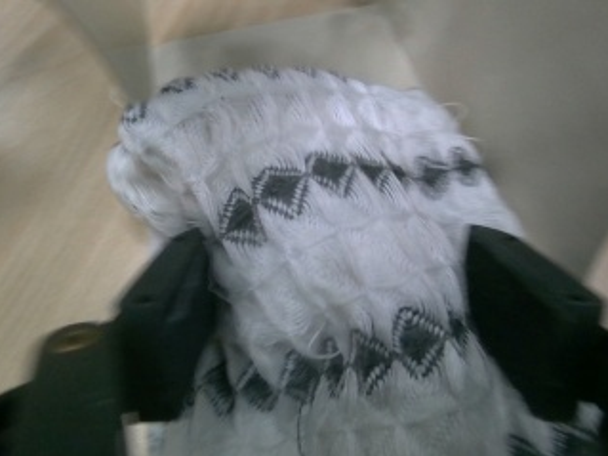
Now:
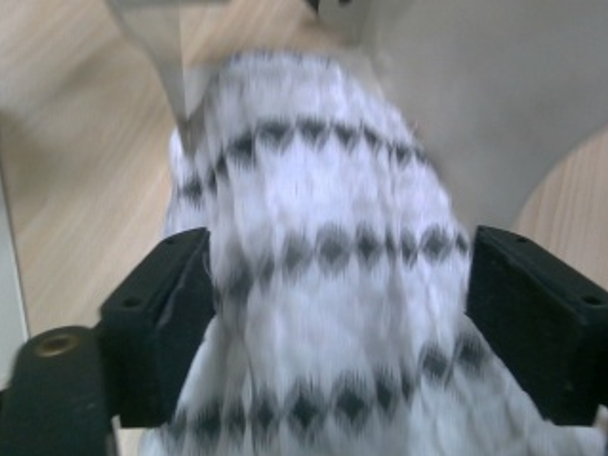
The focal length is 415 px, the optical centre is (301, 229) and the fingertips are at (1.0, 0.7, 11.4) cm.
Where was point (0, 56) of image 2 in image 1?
out of view
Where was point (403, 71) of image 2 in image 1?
[437, 36]
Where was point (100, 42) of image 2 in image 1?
[54, 19]
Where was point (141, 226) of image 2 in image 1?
[112, 251]
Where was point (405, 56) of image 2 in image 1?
[438, 17]
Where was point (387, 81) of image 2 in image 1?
[414, 42]
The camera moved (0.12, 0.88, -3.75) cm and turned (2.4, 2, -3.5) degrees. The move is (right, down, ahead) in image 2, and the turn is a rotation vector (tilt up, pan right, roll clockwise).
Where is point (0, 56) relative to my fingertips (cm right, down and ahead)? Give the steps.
Match in image 1: out of view, so can't triangulate
Estimated depth ≈ 17.8 cm
Right of the camera = (x − centre x) × depth / focal length = (0 − 301) × 17.8 / 415 = -12.9 cm
Down from the camera = (y − centre y) × depth / focal length = (56 − 229) × 17.8 / 415 = -7.4 cm
Offset = (right, down, depth) − fingertips = (-12.9, -7.4, 17.8) − (1.0, 0.7, 11.4) = (-13.9, -8.1, 6.4) cm
If I closed now, would that point be between the fingertips? no
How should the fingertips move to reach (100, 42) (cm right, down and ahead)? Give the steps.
Match in image 1: (54, 19)
Lens distortion: small
With the camera's turn undone = (54, 19) rotated by (-2.4, -2, 3.5) degrees = (52, 21)
Shift in x = 52 − 100 = -48 px
Pixels from centre = 52 − 301 = -249 px
Depth = (focal length × move right − pixels from centre × move ahead) / shift = (415 × 0.12 − (-249) × (-3.75)) / (-48) = (49.8 − 933.75) / (-48) = -883.95 / (-48) = 18.4 cm
Right of the camera = (x − centre x) × depth / focal length = (100 − 301) × 18.4 / 415 = -8.9 cm
Down from the camera = (y − centre y) × depth / focal length = (42 − 229) × 18.4 / 415 = -8.3 cm
Offset = (right, down, depth) − fingertips = (-8.9, -8.3, 18.4) − (1.0, 0.7, 11.4) = (-9.9, -9.0, 7.0) cm
If I closed now, would that point be between the fingertips? no
